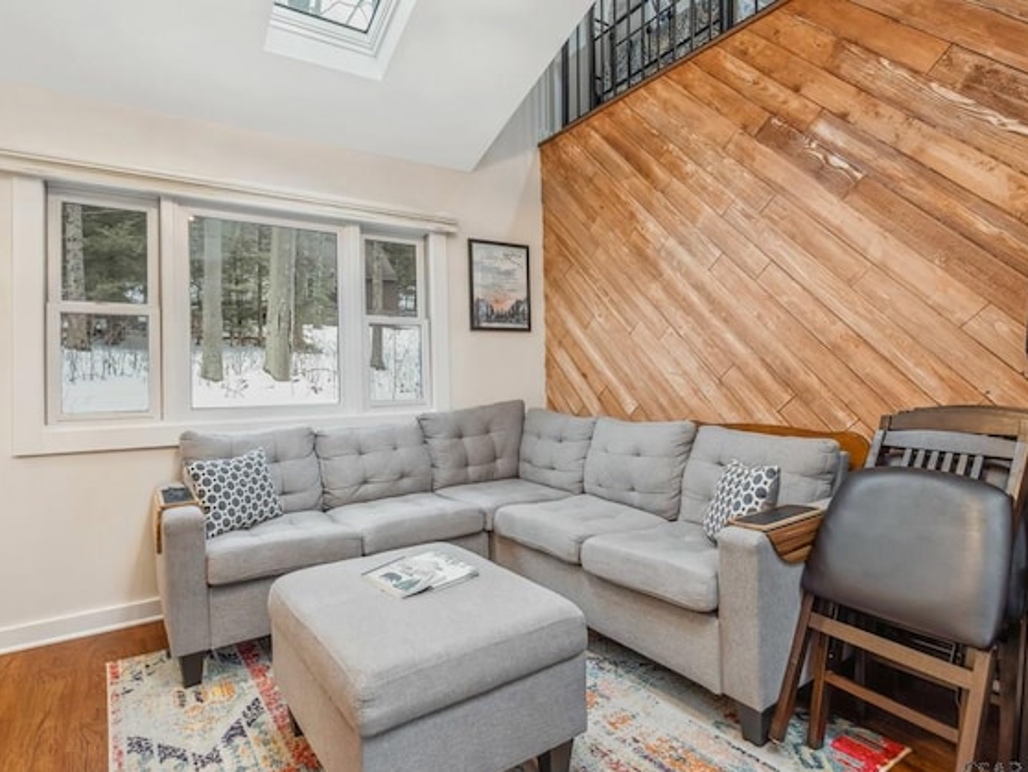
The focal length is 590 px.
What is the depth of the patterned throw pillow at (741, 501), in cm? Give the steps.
Edge pixels: (703, 518), (780, 474)
Real span ≈ 33.6 cm
Apparent span = √((780 - 703)² + (518 - 474)²) = 89 px
Depth = focal length · real span / apparent span = 590 · 33.6 / 89 = 222.7 cm
